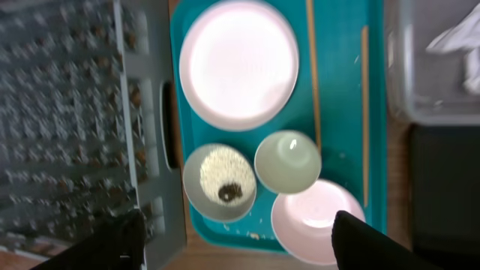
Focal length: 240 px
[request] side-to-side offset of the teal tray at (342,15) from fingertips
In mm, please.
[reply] right by 134
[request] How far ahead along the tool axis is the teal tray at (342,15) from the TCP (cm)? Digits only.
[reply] 28.1
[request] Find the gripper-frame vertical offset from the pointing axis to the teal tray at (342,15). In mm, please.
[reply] up by 81
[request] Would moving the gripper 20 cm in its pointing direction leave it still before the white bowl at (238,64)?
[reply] yep
